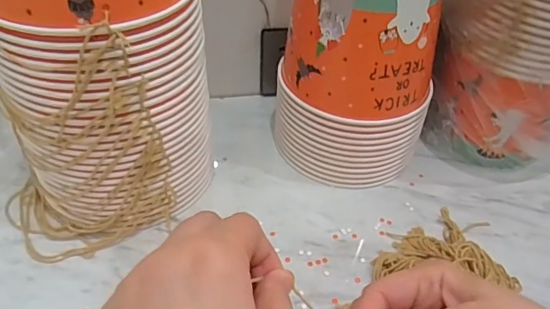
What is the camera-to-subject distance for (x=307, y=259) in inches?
17.39

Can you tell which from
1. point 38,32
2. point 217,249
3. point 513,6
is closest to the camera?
point 217,249

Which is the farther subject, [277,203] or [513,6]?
[277,203]

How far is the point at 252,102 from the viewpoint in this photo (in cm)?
62.4

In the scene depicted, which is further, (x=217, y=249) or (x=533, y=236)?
(x=533, y=236)

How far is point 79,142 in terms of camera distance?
15.08 inches

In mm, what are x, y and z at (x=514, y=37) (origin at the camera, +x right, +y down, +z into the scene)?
(221, -107, 419)

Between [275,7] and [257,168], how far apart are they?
0.614ft

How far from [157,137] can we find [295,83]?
147 mm

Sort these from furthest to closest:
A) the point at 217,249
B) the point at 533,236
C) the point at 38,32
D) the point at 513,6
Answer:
the point at 533,236, the point at 513,6, the point at 38,32, the point at 217,249

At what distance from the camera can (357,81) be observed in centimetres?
42.8

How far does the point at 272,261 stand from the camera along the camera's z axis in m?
0.25

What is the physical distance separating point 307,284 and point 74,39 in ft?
0.87

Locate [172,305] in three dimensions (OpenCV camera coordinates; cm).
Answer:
(-3.8, 5.7, 18.6)

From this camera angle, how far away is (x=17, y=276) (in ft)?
1.39

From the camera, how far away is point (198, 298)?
18.7cm

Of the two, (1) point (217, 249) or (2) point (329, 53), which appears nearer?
(1) point (217, 249)

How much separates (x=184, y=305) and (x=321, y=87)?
11.73 inches

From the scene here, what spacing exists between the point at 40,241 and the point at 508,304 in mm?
394

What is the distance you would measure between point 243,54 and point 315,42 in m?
0.16

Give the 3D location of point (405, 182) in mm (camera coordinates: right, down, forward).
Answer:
(147, 32, 520)

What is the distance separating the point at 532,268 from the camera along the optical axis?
1.429ft

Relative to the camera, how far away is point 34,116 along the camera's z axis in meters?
0.38
